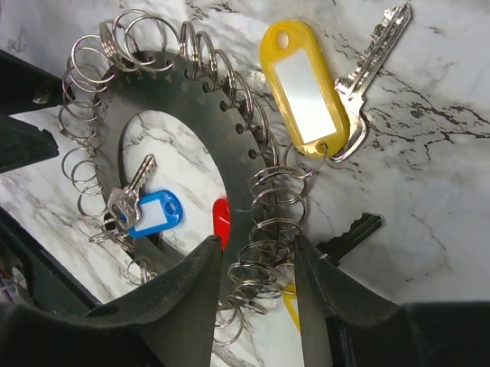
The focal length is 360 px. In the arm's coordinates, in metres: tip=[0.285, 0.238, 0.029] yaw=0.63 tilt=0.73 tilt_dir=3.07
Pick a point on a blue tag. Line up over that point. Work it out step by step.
Blue tag: pixel (161, 211)
Where the gripper would land: (267, 235)
Error right in the image ≈ -0.074 m
Error up in the image ≈ -0.010 m (as if seen from straight overhead; perspective puts the point's pixel above the landing spot)
Image right, in the arm's axes = (cos(yaw), sin(yaw)) = (cos(0.63), sin(0.63)) = (0.808, 0.589)
Image up, in the arm's axes = (-sin(yaw), cos(yaw)) = (-0.589, 0.808)
Move = error right · image right + error up · image up = -0.074 · (0.808, 0.589) + (-0.010) · (-0.589, 0.808) = (-0.054, -0.052) m
Target = tip + move = (0.285, 0.238) + (-0.054, -0.052) = (0.231, 0.186) m
Distance to move = √((-0.054)² + (-0.052)²) = 0.075 m
Lined up to begin with (within 0.02 m)? 0.075 ≥ 0.02, so no
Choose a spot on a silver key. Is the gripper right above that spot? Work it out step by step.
Silver key: pixel (352, 87)
Where the gripper would land: (267, 235)
Error right in the image ≈ 0.032 m
Error up in the image ≈ 0.064 m
Image right, in the arm's axes = (cos(yaw), sin(yaw)) = (cos(0.63), sin(0.63)) = (0.808, 0.589)
Image up, in the arm's axes = (-sin(yaw), cos(yaw)) = (-0.589, 0.808)
Move = error right · image right + error up · image up = 0.032 · (0.808, 0.589) + 0.064 · (-0.589, 0.808) = (-0.012, 0.071) m
Target = tip + move = (0.285, 0.238) + (-0.012, 0.071) = (0.273, 0.309) m
Distance to move = √((-0.012)² + 0.071²) = 0.072 m
Lined up (within 0.02 m)? 0.072 ≥ 0.02, so no
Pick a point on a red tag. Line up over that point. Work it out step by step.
Red tag: pixel (221, 215)
Where the gripper would land: (267, 235)
Error right in the image ≈ -0.030 m
Error up in the image ≈ 0.000 m
Image right, in the arm's axes = (cos(yaw), sin(yaw)) = (cos(0.63), sin(0.63)) = (0.808, 0.589)
Image up, in the arm's axes = (-sin(yaw), cos(yaw)) = (-0.589, 0.808)
Move = error right · image right + error up · image up = -0.030 · (0.808, 0.589) + 0.000 · (-0.589, 0.808) = (-0.024, -0.018) m
Target = tip + move = (0.285, 0.238) + (-0.024, -0.018) = (0.261, 0.220) m
Distance to move = √((-0.024)² + (-0.018)²) = 0.030 m
Lined up to begin with (within 0.02 m)? 0.030 ≥ 0.02, so no
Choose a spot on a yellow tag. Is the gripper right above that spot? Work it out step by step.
Yellow tag: pixel (311, 108)
Where the gripper would land: (267, 235)
Error right in the image ≈ 0.018 m
Error up in the image ≈ 0.056 m
Image right, in the arm's axes = (cos(yaw), sin(yaw)) = (cos(0.63), sin(0.63)) = (0.808, 0.589)
Image up, in the arm's axes = (-sin(yaw), cos(yaw)) = (-0.589, 0.808)
Move = error right · image right + error up · image up = 0.018 · (0.808, 0.589) + 0.056 · (-0.589, 0.808) = (-0.018, 0.056) m
Target = tip + move = (0.285, 0.238) + (-0.018, 0.056) = (0.267, 0.294) m
Distance to move = √((-0.018)² + 0.056²) = 0.059 m
Lined up (within 0.02 m)? 0.059 ≥ 0.02, so no
